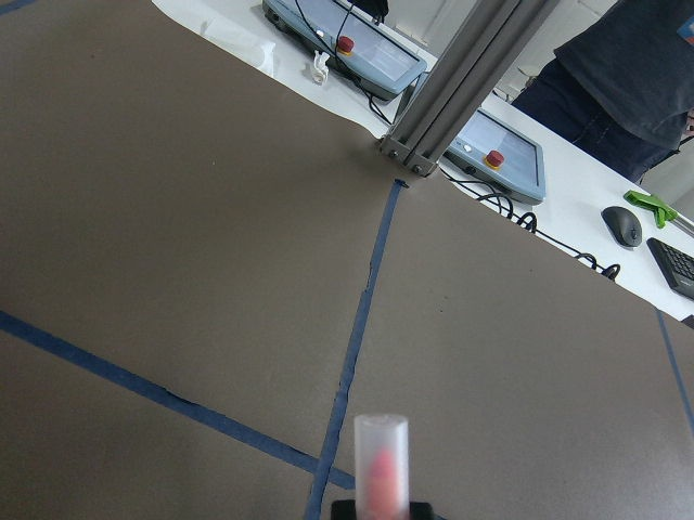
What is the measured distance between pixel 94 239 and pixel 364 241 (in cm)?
23.1

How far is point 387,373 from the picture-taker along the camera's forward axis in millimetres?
391

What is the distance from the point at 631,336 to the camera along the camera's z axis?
0.600 meters

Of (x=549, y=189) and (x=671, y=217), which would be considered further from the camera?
(x=671, y=217)

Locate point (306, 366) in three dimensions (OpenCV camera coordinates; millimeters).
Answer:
(-29, 74, 359)

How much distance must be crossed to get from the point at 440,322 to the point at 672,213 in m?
1.071

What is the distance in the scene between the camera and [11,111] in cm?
37.9

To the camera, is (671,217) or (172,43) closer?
(172,43)

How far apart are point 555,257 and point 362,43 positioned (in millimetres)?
568

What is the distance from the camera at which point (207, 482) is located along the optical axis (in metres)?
0.281

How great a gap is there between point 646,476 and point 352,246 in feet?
1.117

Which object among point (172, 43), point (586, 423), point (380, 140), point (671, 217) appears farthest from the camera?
point (671, 217)

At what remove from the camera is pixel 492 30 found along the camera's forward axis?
474 mm

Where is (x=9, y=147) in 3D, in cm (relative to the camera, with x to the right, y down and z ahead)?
(-24.1, -8.2, 35.8)

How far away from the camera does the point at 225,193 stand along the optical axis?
0.430 meters

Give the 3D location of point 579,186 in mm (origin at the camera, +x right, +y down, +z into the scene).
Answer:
(507, -167, 1103)

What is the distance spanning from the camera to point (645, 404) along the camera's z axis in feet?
1.729

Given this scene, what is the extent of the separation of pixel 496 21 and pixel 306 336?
0.339 m

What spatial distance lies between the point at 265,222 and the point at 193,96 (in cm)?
16.4

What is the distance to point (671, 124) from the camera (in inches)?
50.83

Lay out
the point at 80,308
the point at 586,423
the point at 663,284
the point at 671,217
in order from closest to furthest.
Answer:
the point at 80,308 < the point at 586,423 < the point at 663,284 < the point at 671,217

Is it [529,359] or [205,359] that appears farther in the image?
[529,359]

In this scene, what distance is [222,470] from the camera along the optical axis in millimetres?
289
